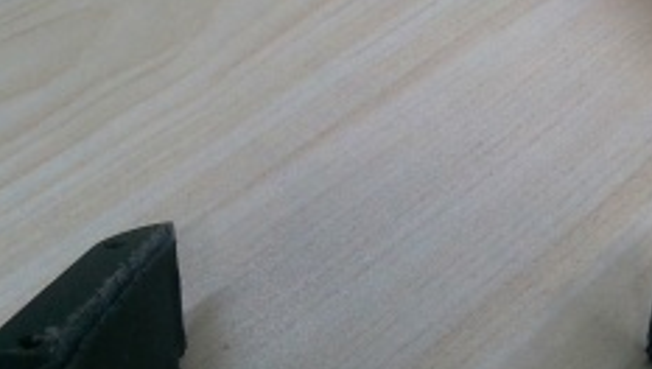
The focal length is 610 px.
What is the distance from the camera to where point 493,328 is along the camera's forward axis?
0.104 m

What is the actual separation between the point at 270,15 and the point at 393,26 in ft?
0.095

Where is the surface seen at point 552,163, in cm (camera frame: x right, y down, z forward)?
(4.6, -0.4, 12.1)

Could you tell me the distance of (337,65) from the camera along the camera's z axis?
137mm

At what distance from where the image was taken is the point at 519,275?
0.356 feet

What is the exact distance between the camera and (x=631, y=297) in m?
0.105

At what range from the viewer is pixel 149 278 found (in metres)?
0.081

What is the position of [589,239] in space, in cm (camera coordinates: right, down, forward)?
(5.0, 1.0, 11.1)

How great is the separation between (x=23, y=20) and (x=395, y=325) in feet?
0.373

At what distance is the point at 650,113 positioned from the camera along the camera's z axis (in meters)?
0.126

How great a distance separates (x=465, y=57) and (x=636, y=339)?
0.070 metres

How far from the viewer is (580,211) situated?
0.114 m

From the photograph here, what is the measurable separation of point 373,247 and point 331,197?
1.4 cm

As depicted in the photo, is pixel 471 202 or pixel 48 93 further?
pixel 48 93

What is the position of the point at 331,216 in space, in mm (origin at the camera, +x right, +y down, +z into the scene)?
(1, 6, 117)

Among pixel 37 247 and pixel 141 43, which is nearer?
pixel 37 247

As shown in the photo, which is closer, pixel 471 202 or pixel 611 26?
pixel 471 202

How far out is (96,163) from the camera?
5.01 inches

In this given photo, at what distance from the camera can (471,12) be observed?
14.3 centimetres

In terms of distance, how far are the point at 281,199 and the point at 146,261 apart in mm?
42

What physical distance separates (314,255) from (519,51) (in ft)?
0.220
